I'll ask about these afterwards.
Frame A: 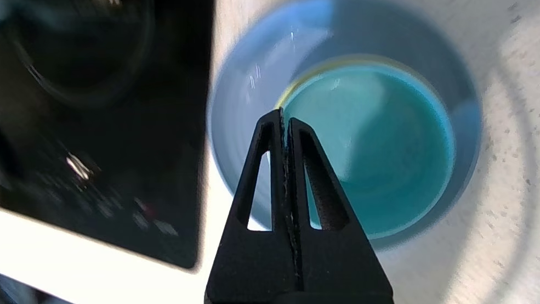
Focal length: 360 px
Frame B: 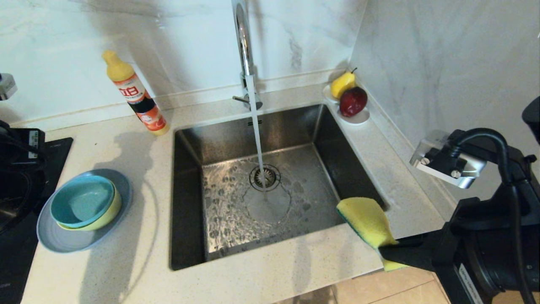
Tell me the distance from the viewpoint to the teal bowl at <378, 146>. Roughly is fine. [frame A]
Somewhere near 26 cm.

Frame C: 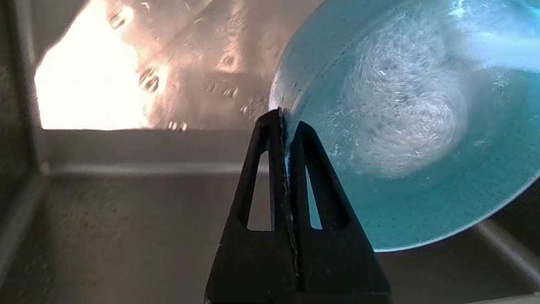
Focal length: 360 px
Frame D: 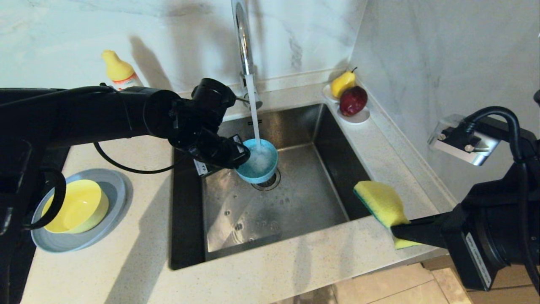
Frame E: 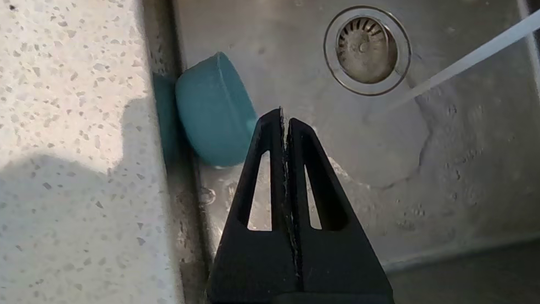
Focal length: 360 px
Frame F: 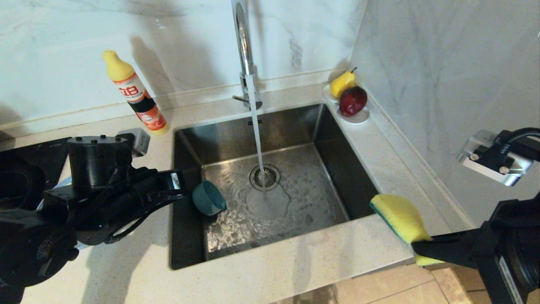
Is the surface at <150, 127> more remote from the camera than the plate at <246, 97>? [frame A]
Yep.

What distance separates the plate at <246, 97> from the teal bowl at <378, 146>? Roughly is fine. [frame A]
Roughly 11 cm in a straight line.

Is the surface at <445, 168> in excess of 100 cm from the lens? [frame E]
Nope.

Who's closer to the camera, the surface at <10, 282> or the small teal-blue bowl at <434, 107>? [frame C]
The small teal-blue bowl at <434, 107> is closer.

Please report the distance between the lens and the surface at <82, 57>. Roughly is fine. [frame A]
34 cm, roughly.

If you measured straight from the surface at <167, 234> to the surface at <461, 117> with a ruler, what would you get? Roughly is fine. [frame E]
Looks like 46 cm.

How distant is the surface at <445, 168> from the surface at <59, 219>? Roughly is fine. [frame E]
~47 cm

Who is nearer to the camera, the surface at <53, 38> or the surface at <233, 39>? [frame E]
The surface at <53, 38>, it seems.

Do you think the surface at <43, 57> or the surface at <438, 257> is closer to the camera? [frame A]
Closer: the surface at <438, 257>

